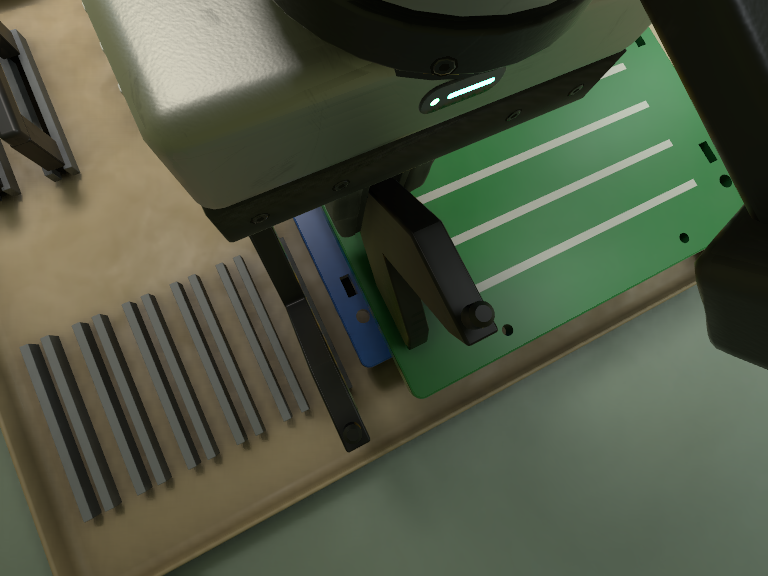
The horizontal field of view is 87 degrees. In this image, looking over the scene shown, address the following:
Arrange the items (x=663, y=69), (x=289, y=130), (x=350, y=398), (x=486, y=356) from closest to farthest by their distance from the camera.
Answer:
(x=289, y=130), (x=350, y=398), (x=486, y=356), (x=663, y=69)

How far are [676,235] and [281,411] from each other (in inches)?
10.79

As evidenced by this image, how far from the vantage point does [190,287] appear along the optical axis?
0.927ft

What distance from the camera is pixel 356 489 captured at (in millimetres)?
275

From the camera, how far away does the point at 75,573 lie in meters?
0.240

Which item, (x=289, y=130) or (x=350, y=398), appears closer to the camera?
(x=289, y=130)

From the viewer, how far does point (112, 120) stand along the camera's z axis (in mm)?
297

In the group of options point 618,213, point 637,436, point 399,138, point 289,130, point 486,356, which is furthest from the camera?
point 637,436

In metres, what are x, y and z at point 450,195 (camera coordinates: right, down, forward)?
(0.039, -0.054, 0.236)

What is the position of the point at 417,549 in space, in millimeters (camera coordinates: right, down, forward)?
(23, 177, 273)

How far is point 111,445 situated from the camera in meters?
0.260

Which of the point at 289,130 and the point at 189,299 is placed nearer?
the point at 289,130

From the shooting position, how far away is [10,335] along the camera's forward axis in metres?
0.264

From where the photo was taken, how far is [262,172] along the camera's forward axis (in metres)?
0.074

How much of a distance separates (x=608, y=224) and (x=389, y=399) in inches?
7.14

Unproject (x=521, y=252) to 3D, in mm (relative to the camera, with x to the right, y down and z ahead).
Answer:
(80, -21, 235)

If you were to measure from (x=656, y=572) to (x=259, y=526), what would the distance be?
0.921 feet

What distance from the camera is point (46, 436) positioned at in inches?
10.09

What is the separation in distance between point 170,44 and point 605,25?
0.268ft

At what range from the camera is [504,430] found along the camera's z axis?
0.963 feet

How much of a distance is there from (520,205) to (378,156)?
17.1 centimetres

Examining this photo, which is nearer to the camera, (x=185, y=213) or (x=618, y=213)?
(x=618, y=213)

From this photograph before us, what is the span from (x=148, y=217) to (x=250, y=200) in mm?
250
